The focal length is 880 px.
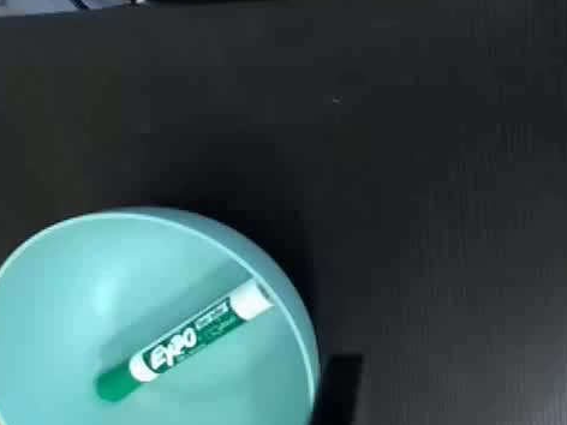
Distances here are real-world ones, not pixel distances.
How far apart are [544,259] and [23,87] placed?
0.915 ft

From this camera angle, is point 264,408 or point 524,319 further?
point 264,408

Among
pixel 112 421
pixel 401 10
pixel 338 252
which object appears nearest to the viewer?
pixel 401 10

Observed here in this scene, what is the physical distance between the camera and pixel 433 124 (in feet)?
1.410

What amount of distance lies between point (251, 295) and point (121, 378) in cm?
9.3

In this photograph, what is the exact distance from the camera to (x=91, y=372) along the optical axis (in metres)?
0.519

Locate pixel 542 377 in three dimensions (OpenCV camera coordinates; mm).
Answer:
(137, 88, 450)

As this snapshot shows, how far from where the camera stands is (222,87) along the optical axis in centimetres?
45.4

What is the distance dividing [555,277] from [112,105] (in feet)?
0.792

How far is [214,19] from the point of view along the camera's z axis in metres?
0.447

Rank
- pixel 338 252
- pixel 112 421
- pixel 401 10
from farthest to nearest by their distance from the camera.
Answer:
pixel 112 421
pixel 338 252
pixel 401 10

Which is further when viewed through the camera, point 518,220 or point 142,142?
point 142,142

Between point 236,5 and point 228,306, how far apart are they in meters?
0.152

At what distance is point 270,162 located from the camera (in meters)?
0.459

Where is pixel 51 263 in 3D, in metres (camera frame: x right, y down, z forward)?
(-0.114, 0.027, 0.470)

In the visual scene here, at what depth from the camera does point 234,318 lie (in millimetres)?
476

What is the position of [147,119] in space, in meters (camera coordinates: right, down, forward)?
(-0.067, -0.046, 0.470)

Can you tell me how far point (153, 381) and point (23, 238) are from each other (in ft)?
0.344

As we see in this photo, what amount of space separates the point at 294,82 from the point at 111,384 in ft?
0.654

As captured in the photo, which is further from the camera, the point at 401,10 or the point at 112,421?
the point at 112,421

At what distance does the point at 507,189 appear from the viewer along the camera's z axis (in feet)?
1.402

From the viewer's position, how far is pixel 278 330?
485 mm

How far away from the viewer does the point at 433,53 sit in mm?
421
